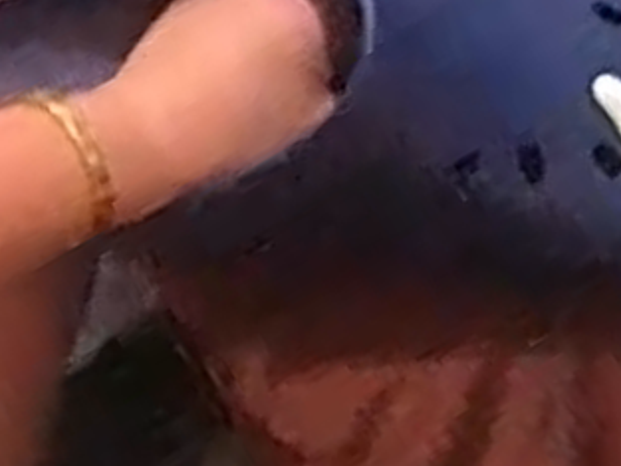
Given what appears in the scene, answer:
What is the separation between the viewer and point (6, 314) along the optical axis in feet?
2.002

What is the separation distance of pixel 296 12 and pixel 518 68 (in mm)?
77

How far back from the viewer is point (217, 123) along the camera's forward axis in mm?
477

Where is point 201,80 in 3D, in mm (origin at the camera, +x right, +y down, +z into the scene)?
(-34, -48, 480)

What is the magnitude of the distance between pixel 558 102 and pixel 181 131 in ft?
0.397

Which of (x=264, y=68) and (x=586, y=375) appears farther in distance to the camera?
(x=586, y=375)

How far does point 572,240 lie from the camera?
49.8 cm

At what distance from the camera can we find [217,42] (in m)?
0.483

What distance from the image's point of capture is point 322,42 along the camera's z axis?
18.67 inches

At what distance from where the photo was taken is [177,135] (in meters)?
0.477

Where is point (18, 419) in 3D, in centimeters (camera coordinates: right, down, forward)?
(-11.5, 7.3, 60.9)

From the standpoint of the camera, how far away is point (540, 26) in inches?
20.07

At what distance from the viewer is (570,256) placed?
0.502 metres

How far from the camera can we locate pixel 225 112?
0.477 m

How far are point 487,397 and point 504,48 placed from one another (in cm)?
11.9

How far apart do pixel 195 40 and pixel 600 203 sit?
0.451 feet

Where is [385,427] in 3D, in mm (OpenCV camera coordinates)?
(25, 66, 529)

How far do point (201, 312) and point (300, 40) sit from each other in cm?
11.3
